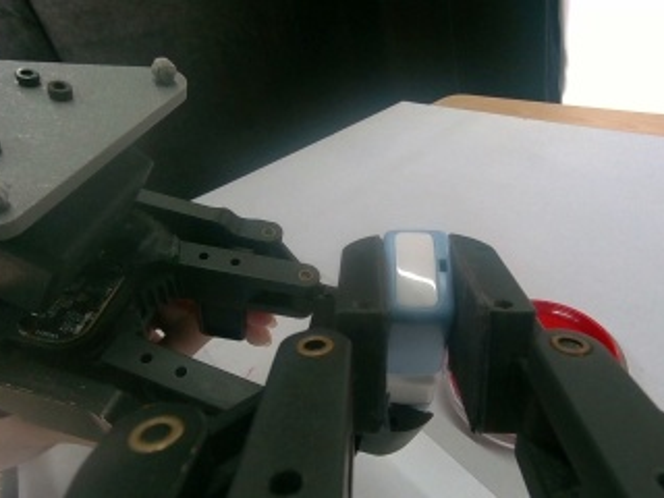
<question>Which is nearest the camera out of the spot at <196, 135> and the spot at <505, 67>?
Options: the spot at <196, 135> | the spot at <505, 67></question>
<answer>the spot at <196, 135></answer>
<question>Which has the larger depth value, the spot at <623, 30> or the spot at <467, 194>?
Options: the spot at <623, 30> | the spot at <467, 194></question>
<answer>the spot at <623, 30></answer>
<question>Between the spot at <505, 67> and the spot at <623, 30>, how far is it?
Options: 33.2 inches | 11.7 inches | 16.5 inches | 23.4 inches</question>
<answer>16.5 inches</answer>
